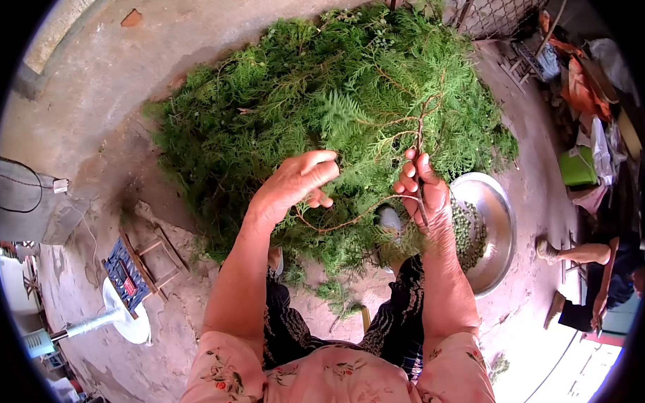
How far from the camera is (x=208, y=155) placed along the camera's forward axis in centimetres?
59.8

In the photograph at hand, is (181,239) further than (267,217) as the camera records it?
Yes

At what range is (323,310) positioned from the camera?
2.378 ft

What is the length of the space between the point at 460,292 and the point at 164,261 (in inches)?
40.20

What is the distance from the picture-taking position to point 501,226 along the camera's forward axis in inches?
27.18

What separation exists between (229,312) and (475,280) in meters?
0.879

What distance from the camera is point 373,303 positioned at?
0.731 m

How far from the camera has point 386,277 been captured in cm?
74.6

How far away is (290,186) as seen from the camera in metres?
0.269

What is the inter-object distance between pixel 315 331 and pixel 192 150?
77.0 centimetres

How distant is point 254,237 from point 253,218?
25mm

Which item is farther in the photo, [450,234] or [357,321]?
[357,321]

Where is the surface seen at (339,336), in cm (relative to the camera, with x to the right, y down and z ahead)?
(6.4, 51.7, 71.6)

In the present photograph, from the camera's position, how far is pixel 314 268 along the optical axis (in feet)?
2.450

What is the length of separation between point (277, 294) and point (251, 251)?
0.527 feet

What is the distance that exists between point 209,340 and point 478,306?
105.0cm

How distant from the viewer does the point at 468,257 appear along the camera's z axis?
2.454ft

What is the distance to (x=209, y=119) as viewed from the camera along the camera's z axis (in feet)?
1.815

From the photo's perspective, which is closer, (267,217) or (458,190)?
(267,217)

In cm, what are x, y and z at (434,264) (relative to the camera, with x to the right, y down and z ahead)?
(17.1, 9.6, 29.1)

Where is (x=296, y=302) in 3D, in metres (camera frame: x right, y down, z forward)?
(-0.096, 0.369, 0.733)
